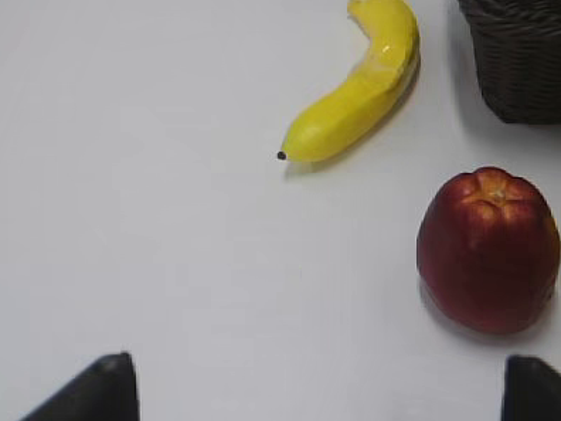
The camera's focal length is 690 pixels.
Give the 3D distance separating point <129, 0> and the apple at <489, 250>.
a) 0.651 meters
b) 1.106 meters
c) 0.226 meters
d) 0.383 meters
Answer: d
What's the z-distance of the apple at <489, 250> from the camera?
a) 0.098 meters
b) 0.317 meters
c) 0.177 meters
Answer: b
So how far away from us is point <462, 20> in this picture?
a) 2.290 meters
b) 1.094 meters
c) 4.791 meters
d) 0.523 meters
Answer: d
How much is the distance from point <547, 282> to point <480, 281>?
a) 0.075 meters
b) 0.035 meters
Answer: b
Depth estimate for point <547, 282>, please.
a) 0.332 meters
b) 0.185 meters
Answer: a
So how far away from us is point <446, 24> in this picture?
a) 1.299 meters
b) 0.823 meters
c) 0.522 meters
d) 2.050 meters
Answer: c
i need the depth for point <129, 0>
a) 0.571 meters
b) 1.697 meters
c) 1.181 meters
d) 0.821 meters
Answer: a
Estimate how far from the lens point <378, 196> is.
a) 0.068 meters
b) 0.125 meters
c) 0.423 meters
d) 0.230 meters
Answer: c
